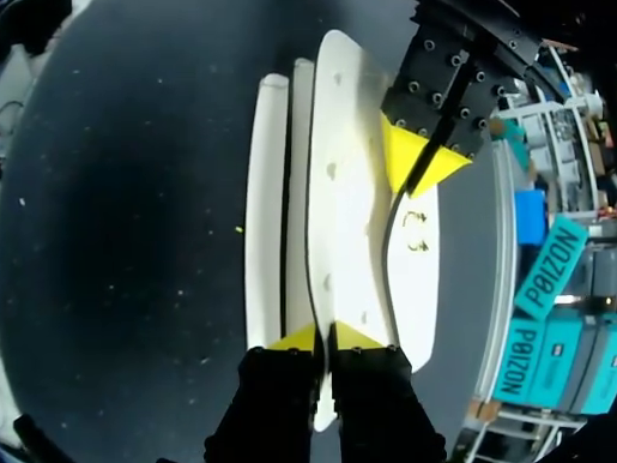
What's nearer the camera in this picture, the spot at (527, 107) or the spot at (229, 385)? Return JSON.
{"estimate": "spot at (229, 385)"}
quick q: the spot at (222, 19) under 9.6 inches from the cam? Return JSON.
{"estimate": true}
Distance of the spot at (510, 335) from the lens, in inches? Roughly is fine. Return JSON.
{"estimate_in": 25}
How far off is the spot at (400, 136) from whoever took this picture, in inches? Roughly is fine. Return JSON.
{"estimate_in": 4}
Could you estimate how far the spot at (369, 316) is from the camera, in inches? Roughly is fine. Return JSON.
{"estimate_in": 5}
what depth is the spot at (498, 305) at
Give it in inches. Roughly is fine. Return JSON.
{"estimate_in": 27}
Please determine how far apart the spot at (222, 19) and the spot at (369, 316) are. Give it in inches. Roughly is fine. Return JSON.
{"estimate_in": 8}
